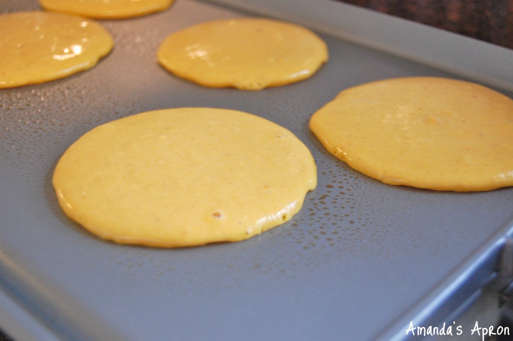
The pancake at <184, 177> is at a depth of 36.6 centimetres.
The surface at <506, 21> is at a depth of 46.0 centimetres.
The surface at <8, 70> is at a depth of 44.7 centimetres.
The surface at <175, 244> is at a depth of 33.9 centimetres.
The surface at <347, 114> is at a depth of 41.4 centimetres.
